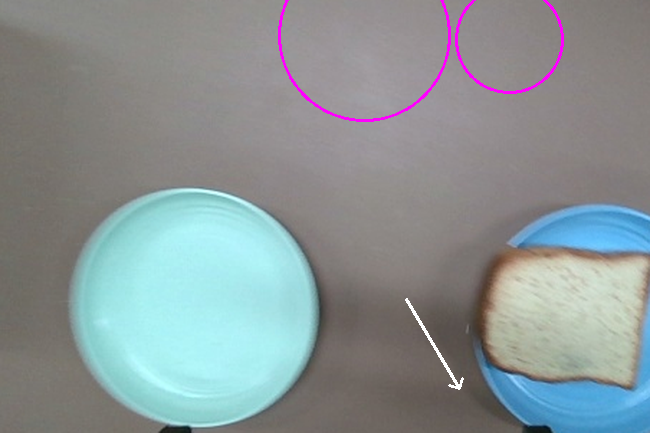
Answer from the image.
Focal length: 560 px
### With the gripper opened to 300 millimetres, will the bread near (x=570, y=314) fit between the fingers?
yes

